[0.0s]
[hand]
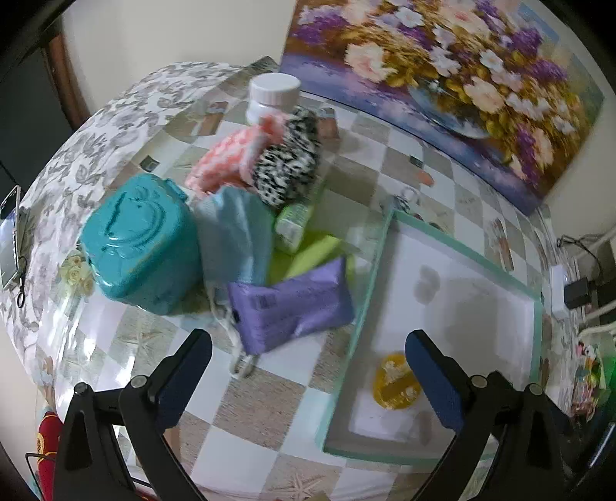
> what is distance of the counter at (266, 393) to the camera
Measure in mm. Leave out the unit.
176
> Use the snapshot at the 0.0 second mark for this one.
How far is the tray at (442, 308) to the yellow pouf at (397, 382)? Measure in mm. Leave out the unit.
103
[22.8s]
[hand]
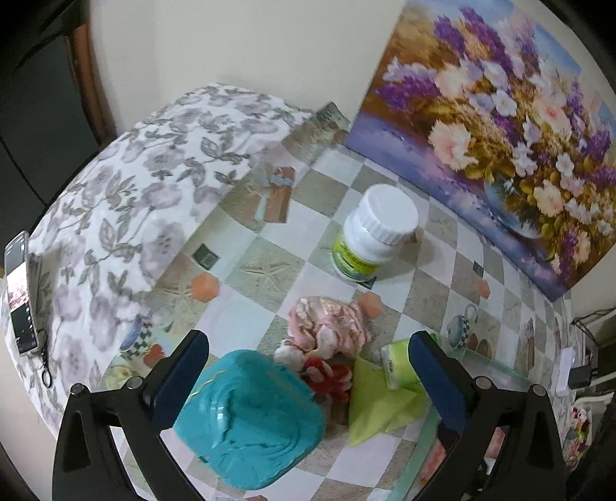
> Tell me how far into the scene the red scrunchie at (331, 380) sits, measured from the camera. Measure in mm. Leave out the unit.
184
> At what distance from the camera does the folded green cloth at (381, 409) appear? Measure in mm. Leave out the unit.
195
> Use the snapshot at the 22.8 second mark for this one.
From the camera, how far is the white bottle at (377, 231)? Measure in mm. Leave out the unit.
176
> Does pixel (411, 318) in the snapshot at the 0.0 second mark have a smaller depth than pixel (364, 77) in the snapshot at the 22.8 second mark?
Yes.
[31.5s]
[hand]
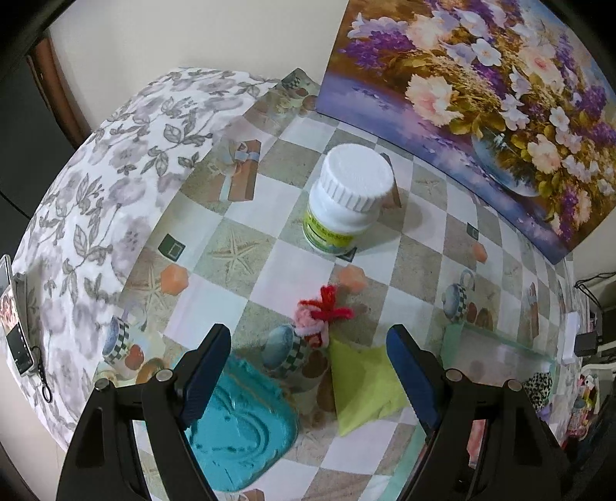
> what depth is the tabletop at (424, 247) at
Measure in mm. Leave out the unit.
257
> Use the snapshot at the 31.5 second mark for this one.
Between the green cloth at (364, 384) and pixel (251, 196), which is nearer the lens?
green cloth at (364, 384)
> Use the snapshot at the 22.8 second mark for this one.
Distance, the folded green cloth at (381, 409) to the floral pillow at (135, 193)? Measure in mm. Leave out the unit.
404
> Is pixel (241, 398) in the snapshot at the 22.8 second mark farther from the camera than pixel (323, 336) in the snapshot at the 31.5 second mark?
No.
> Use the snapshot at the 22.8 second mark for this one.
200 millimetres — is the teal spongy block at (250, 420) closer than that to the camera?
Yes.
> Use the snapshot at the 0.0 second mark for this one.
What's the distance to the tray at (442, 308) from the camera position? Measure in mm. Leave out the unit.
225
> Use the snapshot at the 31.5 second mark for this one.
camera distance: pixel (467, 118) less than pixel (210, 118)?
Yes.
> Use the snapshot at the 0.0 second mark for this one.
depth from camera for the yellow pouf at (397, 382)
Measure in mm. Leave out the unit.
173
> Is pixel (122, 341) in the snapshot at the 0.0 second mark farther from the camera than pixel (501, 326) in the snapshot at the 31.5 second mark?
No.
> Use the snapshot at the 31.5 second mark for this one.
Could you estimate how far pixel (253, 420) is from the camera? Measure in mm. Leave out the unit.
104
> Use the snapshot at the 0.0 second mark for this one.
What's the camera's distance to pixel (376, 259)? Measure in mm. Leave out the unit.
209
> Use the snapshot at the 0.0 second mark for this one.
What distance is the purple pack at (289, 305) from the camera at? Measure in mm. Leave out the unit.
172
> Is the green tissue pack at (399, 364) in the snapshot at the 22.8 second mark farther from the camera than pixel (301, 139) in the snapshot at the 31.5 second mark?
No.
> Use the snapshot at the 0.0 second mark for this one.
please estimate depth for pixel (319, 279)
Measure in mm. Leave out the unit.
183
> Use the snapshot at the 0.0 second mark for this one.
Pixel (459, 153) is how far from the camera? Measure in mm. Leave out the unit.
334
